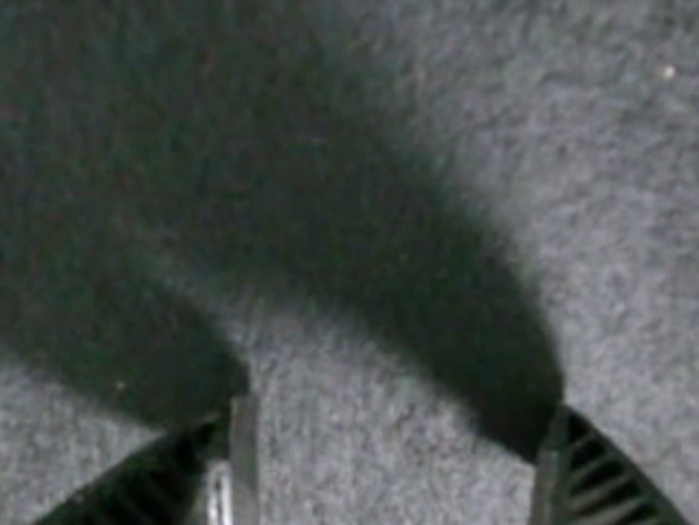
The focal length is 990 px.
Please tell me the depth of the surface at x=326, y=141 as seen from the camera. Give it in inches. Its depth is about 4.4in.
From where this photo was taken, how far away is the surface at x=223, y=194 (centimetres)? Somewhere near 11.3cm.
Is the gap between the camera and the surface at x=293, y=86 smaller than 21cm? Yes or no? Yes.
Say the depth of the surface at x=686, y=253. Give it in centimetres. Looks like 11.7cm.
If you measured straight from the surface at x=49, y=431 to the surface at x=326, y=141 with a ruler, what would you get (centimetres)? Estimated: 5.0cm.
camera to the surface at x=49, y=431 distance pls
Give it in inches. That's 4.8in.
